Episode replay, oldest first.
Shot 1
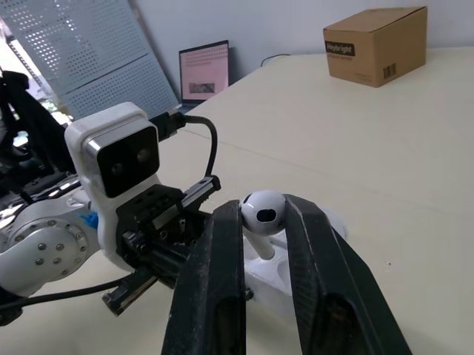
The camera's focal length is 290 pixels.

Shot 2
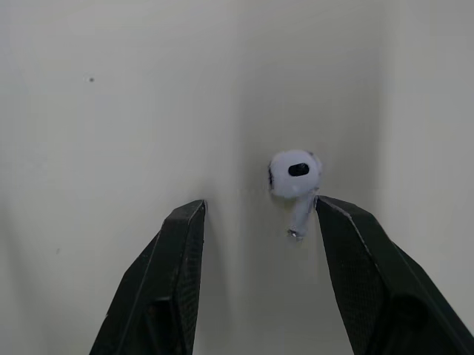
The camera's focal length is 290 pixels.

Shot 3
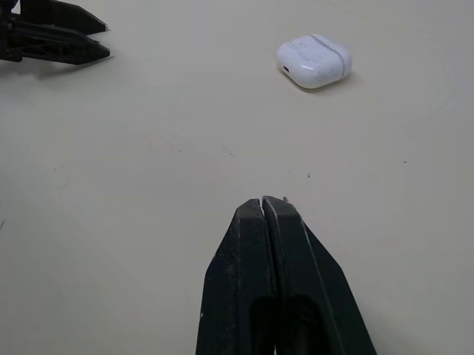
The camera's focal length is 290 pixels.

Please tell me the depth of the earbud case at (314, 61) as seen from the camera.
The depth is 211 millimetres.
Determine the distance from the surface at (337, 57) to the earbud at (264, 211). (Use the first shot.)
approx 531 millimetres
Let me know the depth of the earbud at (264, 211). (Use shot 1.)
Somewhere near 94 millimetres.
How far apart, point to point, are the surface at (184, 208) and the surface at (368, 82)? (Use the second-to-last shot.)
My estimate is 74 millimetres.
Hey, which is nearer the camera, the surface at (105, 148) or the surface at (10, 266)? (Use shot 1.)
It's the surface at (105, 148).
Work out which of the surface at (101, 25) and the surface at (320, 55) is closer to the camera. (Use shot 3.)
The surface at (320, 55), I think.
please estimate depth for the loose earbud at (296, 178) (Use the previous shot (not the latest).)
Roughly 98 millimetres from the viewpoint.
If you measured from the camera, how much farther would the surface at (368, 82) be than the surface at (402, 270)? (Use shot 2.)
35 millimetres.
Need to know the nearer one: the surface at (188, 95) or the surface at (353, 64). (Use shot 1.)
It looks like the surface at (353, 64) is nearer.
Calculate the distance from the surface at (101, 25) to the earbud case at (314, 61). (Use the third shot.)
They're about 236 millimetres apart.
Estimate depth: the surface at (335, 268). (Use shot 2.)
Roughly 87 millimetres from the viewpoint.
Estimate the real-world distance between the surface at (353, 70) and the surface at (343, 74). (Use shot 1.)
My estimate is 31 millimetres.
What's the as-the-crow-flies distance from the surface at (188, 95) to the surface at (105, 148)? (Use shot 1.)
Close to 1088 millimetres.
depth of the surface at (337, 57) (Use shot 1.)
Roughly 535 millimetres from the viewpoint.
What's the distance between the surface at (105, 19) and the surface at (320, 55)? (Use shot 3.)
Looks like 260 millimetres.
